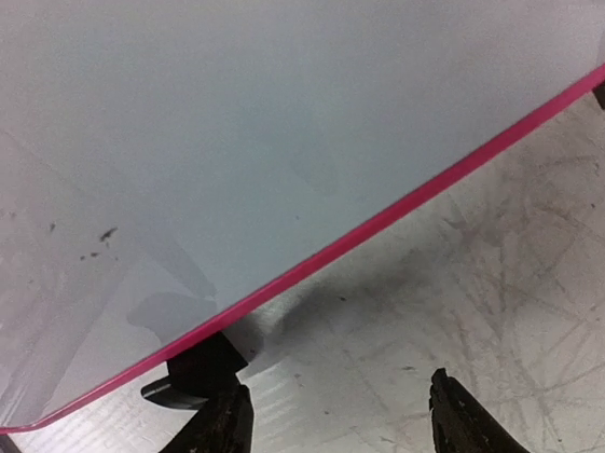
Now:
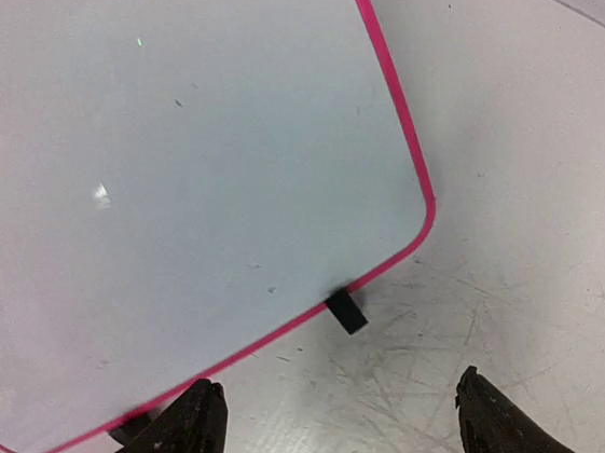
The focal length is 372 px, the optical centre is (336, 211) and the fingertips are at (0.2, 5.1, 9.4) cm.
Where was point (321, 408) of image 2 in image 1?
[388, 271]
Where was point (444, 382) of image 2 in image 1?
[590, 302]
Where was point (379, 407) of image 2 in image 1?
[484, 304]
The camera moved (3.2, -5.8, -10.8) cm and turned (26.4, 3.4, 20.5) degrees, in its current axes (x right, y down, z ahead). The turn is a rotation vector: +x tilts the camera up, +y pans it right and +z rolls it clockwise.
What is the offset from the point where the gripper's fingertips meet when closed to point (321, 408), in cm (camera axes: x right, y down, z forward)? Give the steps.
Same point in image 1: (388, 271)
Lens distortion: large, but it mostly cancels out here
Corrected for the turn = (388, 271) rotated by (-26.4, -3.4, -20.5) degrees = (429, 446)
Disparity in x = 429 − 321 = 108 px
Pixels from centre = 429 − 336 = 93 px
Depth = (focal length × move right − pixels from centre × move ahead) ÷ disparity = (372 × 3.2 − 93 × (-10.8)) ÷ 108 = (1190.4 − (-1004.4)) ÷ 108 = 2194.8 ÷ 108 = 20.3 cm
Right of the camera ≈ -0.9 cm
Down from the camera ≈ 11.8 cm
From the fingertips = (right, down, depth) − fingertips = (-0.9, 11.8, 20.3) − (0.2, 5.1, 9.4) = (-1.1, 6.7, 10.9) cm
Between the fingers? no
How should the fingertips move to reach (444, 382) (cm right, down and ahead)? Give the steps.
Same point in image 1: (590, 302)
Lens distortion: too large to triangulate
Depth ≈ 20.3 cm
Right of the camera ≈ 6.5 cm
Down from the camera ≈ 10.3 cm
From the fingertips = (right, down, depth) − fingertips = (6.5, 10.3, 20.3) − (0.2, 5.1, 9.4) = (6.3, 5.2, 10.9) cm
Between the fingers? no
